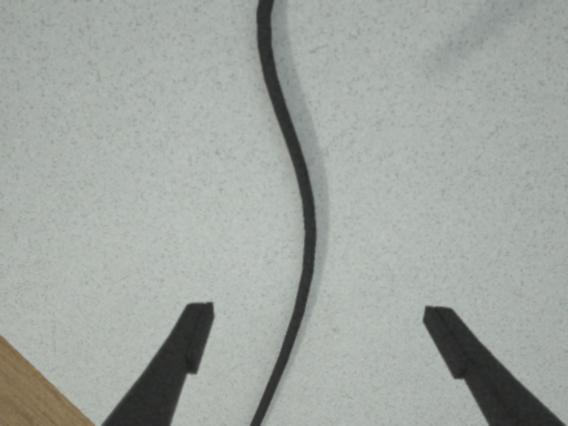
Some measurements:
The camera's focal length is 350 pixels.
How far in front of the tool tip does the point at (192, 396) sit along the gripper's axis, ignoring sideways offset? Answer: 0.055 m
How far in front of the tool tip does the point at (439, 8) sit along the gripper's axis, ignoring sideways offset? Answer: 0.050 m
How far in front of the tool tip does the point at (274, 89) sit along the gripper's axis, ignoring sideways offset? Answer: 0.047 m
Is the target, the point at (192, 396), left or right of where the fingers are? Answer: left
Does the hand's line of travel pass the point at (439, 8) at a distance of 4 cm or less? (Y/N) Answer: N
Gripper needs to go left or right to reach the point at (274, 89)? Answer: left
